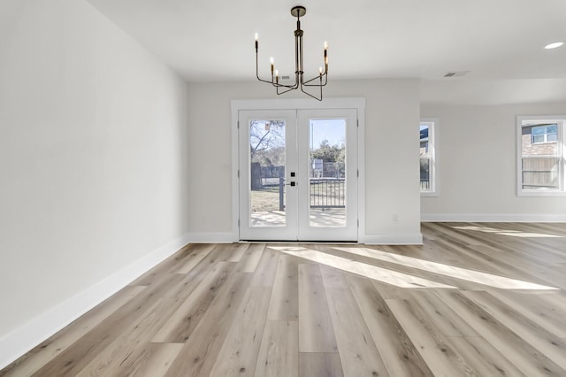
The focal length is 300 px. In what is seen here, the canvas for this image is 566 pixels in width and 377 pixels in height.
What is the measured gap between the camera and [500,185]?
6.61 metres

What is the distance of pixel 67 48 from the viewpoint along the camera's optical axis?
7.47ft

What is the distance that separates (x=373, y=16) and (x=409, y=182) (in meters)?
2.60

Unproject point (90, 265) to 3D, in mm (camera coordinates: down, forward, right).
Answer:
(632, 2494, -1589)

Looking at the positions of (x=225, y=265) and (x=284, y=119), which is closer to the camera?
(x=225, y=265)

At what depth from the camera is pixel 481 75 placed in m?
4.48

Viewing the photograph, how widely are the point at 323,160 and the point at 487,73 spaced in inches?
105

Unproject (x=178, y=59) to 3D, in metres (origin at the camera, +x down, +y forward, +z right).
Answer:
(-1.61, 3.78, -1.31)

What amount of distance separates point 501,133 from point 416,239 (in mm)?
3945

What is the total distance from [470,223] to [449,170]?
4.00 ft

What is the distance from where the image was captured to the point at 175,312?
7.71ft

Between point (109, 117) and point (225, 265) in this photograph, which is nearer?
point (109, 117)

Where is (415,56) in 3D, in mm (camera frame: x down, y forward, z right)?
(-1620, 3699, 1620)

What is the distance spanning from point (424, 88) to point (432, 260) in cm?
315

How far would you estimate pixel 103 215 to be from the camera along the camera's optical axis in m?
2.66

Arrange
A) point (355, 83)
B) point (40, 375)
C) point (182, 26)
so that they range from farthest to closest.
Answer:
point (355, 83), point (182, 26), point (40, 375)

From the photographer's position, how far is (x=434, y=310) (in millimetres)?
2363

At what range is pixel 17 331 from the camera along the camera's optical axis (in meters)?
1.81

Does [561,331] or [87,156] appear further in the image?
[87,156]

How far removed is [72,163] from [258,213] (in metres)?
2.84

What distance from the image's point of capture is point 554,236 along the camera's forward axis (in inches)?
199

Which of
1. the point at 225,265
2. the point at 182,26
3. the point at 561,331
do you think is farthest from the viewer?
the point at 225,265

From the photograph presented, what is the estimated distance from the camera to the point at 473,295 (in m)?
2.65
